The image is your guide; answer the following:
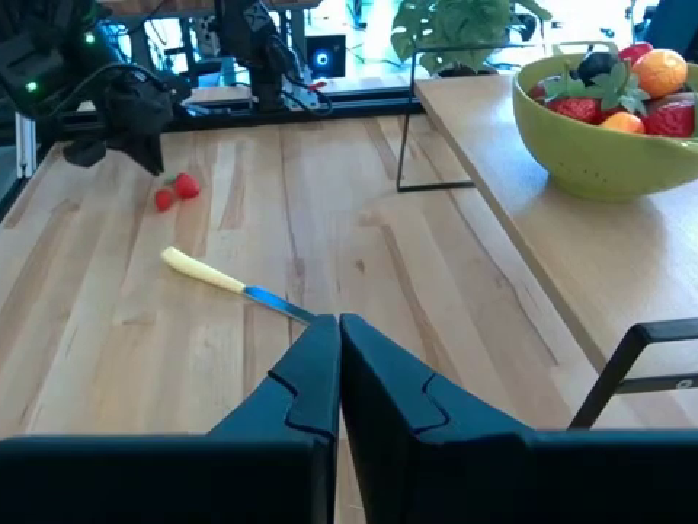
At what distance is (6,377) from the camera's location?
39.1 centimetres

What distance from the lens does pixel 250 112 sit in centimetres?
77.0

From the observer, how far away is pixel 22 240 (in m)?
0.534

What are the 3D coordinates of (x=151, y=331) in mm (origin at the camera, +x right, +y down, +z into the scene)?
(-191, 67, 440)

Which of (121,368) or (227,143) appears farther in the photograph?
(227,143)

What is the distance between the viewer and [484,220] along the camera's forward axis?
58.7 centimetres

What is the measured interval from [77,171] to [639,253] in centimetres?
68.9

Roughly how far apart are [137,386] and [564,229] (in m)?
0.359

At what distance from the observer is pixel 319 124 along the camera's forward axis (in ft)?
2.556

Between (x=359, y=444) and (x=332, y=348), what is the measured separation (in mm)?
19

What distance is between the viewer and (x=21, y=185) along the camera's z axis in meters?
0.625

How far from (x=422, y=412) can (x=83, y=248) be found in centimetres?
56.6

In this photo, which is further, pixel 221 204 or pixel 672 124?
pixel 221 204

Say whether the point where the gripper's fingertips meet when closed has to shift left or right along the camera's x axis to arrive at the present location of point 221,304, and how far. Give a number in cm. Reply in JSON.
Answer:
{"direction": "left", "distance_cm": 12.8}

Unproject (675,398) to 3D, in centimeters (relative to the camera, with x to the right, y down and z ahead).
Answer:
(26.4, 11.1, 41.1)

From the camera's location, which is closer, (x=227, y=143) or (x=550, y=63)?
(x=550, y=63)

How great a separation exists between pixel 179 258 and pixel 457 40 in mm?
446

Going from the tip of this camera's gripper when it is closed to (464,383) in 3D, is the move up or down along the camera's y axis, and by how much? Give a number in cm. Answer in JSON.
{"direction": "down", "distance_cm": 8.5}

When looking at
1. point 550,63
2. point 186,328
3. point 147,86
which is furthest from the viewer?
point 147,86

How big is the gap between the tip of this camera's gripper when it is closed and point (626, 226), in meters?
0.303

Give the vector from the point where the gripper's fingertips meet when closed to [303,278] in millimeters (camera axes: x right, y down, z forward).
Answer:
(-49, -1, 392)

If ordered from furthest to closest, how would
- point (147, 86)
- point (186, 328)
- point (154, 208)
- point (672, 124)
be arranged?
point (154, 208) > point (147, 86) > point (186, 328) > point (672, 124)

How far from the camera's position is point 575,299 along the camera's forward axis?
11.44 inches

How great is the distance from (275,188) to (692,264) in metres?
0.457

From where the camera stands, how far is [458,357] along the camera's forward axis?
1.421 feet

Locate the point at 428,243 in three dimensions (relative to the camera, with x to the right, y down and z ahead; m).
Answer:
(0.089, -0.021, 0.551)

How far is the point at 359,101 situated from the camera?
82.0cm
